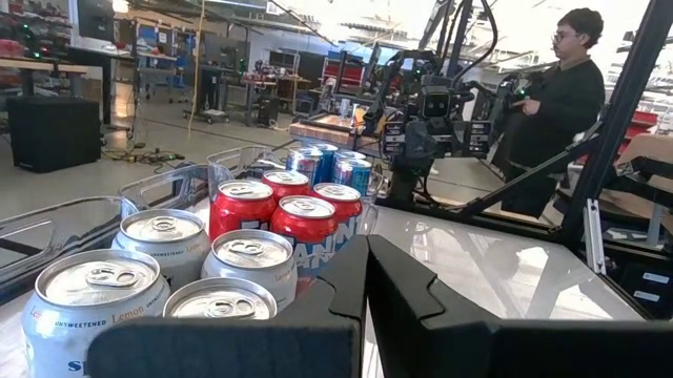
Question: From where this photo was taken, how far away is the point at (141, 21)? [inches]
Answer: Around 161.1 in

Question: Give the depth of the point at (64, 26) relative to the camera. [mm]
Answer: Around 3261 mm

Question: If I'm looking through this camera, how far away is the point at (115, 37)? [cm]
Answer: Around 373.3 cm

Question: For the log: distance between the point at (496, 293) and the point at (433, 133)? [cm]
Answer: Around 27.6 cm

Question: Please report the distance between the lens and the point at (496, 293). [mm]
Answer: Around 474 mm

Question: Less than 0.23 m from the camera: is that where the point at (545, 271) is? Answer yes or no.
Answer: No

